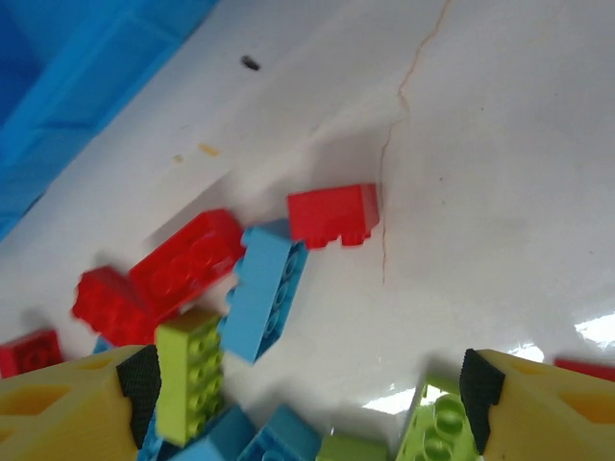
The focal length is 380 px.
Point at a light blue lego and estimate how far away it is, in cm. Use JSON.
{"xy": [270, 269], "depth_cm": 16.4}
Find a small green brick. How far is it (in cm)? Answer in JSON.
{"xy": [186, 340], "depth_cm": 18.7}
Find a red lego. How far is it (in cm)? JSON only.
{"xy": [323, 215], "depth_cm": 15.2}
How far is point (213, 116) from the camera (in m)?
0.197
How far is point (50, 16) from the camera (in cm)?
22.2
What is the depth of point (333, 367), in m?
0.195
